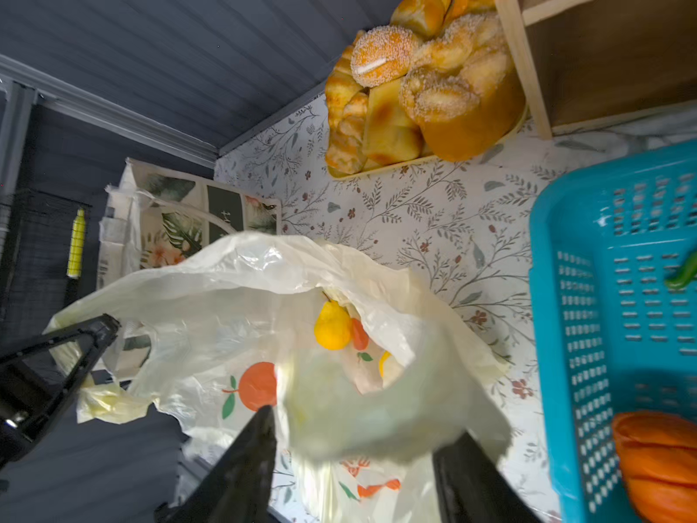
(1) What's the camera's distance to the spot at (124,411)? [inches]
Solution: Roughly 9.5 in from the viewpoint.
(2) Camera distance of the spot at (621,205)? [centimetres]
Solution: Maybe 21.2 cm.
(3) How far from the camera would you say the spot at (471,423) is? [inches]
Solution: Close to 3.8 in.
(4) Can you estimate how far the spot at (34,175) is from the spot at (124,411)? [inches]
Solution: It comes to 25.0 in.
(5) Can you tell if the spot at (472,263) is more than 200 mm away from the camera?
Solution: yes
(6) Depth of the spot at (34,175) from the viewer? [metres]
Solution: Maybe 0.598 m.
